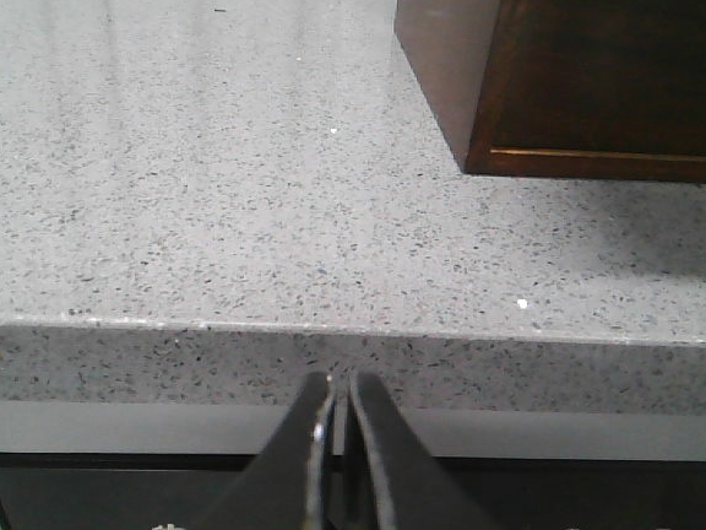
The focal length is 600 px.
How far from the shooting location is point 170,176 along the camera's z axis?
0.248 m

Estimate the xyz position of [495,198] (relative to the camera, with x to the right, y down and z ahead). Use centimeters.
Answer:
(6.0, -2.8, 25.2)

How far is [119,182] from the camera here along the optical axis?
242 millimetres

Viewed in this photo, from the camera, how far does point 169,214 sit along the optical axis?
0.740 feet

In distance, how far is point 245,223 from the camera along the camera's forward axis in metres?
0.224

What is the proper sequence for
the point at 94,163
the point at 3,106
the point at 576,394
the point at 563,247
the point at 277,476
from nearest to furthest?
the point at 277,476 < the point at 576,394 < the point at 563,247 < the point at 94,163 < the point at 3,106

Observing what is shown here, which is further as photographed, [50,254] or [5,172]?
[5,172]

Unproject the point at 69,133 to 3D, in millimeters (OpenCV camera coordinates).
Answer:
(-130, -60, 274)

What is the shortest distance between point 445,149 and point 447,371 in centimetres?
12.9

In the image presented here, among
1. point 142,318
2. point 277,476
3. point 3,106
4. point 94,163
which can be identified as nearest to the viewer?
point 277,476

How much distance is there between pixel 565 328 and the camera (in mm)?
189

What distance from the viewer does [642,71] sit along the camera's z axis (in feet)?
0.773

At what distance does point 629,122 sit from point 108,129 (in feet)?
0.759

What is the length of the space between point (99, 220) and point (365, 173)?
10.9 centimetres

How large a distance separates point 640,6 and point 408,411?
0.168 m

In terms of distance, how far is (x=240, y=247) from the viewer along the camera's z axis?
21.2cm

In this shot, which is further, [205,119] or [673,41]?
[205,119]

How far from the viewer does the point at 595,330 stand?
19.0 centimetres

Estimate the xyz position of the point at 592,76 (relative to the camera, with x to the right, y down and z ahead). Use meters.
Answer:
(0.094, -0.074, 0.235)

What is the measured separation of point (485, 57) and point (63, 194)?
0.172 metres

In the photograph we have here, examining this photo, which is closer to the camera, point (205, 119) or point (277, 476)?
point (277, 476)

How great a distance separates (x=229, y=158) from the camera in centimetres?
26.5

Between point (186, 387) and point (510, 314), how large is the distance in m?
0.106
